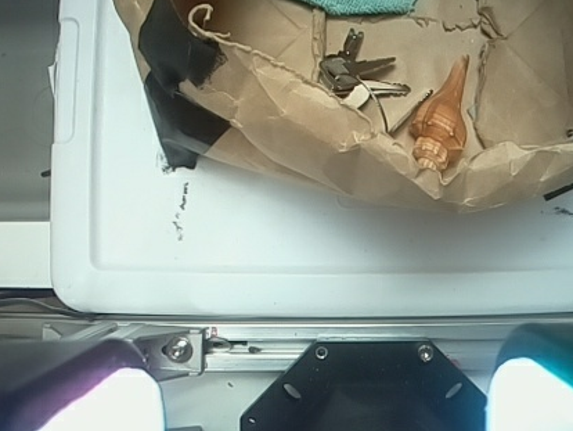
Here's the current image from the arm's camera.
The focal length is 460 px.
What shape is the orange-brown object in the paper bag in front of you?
Spiral seashell shape, tapering to a point

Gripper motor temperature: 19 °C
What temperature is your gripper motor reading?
19 °C

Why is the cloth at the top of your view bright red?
The cloth at the top isn't red; it's teal.

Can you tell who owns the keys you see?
No, I can't tell who owns the keys just from looking at them.

How far from the camera would you say the spot located at (x=359, y=257) is in cm?
27.2 cm

